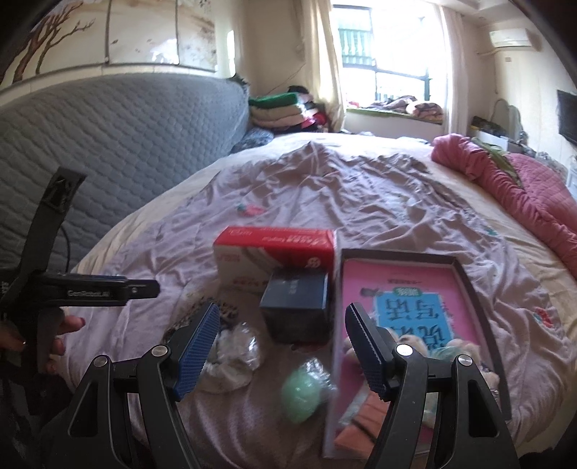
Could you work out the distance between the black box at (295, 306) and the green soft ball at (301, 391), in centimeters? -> 9.3 centimeters
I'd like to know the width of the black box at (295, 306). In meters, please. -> 0.076 meters
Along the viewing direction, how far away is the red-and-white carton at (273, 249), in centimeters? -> 30.0 centimeters
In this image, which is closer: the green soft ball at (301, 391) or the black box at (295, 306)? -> the green soft ball
